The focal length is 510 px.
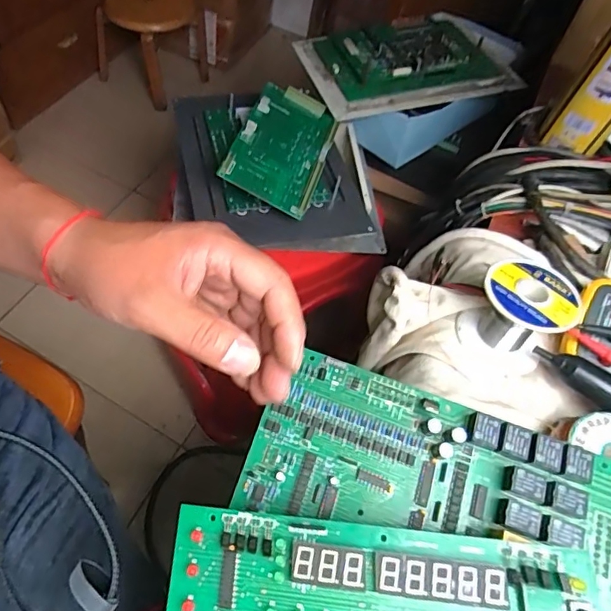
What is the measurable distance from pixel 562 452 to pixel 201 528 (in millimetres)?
220

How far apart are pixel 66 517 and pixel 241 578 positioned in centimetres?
20.4

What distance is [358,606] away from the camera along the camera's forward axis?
0.289m

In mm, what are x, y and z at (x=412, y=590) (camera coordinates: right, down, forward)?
(51, 142, 285)

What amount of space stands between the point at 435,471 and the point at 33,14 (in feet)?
4.502

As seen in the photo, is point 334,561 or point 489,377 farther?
point 489,377

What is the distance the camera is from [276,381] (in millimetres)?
273

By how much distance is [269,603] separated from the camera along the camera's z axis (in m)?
0.287

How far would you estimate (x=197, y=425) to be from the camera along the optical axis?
3.327ft

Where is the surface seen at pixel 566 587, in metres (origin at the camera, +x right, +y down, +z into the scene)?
(0.127, 0.138, 0.292)

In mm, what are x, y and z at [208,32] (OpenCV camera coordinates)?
(-298, -838, 1452)

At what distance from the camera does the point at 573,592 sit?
0.291 m

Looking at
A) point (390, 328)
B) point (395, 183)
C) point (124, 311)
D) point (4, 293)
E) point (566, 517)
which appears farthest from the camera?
point (4, 293)

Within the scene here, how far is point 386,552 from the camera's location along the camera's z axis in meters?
0.294

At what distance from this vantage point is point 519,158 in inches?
23.22

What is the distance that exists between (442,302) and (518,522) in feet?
0.589

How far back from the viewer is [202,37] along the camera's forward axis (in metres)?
1.467

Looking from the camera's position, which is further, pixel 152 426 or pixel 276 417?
pixel 152 426

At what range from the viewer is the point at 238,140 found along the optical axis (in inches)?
24.67

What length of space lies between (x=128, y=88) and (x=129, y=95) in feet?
0.081

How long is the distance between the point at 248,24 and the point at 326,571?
1.544 metres

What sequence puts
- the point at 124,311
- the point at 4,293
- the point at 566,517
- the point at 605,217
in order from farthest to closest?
1. the point at 4,293
2. the point at 605,217
3. the point at 566,517
4. the point at 124,311

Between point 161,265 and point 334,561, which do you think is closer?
point 161,265
